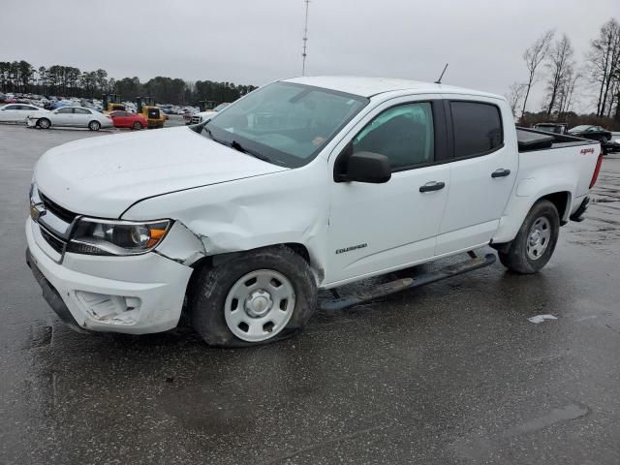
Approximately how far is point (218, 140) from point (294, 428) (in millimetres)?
2256

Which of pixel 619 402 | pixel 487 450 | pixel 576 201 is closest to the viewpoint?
pixel 487 450

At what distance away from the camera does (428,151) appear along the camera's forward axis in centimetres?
427

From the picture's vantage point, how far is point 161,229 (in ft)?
9.90

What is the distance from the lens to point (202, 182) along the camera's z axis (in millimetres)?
3156

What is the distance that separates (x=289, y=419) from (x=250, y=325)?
0.81 metres

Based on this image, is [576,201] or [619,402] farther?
[576,201]

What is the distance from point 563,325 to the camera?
4.51 m

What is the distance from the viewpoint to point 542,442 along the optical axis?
2.89 metres

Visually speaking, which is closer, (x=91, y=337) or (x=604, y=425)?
(x=604, y=425)

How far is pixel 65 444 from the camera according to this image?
103 inches

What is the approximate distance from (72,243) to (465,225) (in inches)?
125

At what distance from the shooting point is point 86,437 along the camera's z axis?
2.68 metres

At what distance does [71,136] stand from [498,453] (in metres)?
25.2

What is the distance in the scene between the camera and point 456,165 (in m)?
4.41

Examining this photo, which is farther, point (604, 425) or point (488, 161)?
point (488, 161)

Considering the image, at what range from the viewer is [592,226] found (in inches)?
340

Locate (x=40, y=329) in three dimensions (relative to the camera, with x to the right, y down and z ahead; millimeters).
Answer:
(-1916, 691, 3775)

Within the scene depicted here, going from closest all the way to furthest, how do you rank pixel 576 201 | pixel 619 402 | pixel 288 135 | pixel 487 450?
pixel 487 450, pixel 619 402, pixel 288 135, pixel 576 201

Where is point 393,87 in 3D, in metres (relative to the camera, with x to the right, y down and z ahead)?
(0.67, -1.16, 4.28)

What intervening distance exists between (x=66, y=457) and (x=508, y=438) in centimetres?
227

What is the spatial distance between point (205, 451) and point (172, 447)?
0.56 feet

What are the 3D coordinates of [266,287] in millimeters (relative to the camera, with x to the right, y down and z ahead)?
(-287, 365, 3545)
